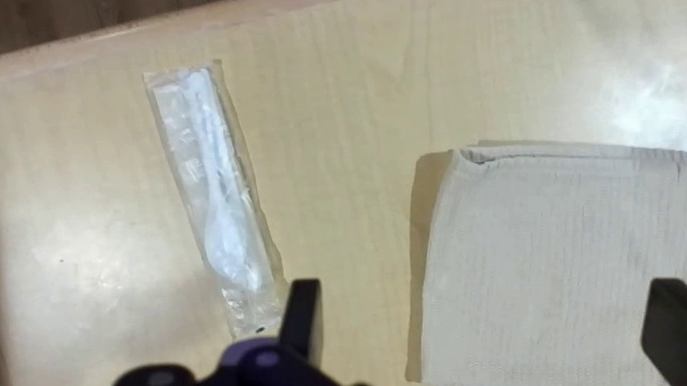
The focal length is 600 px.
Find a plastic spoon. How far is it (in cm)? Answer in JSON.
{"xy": [226, 227], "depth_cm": 44.1}
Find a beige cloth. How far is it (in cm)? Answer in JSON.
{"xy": [567, 276], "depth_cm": 44.8}
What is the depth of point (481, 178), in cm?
42.3
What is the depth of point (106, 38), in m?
0.442
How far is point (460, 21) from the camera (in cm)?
43.9
